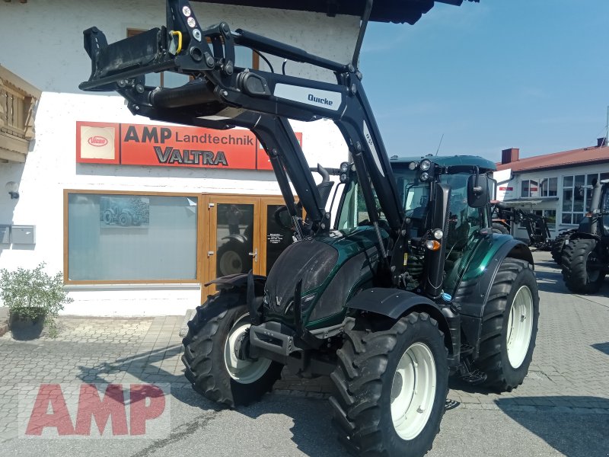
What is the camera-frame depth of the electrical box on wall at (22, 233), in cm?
785.5
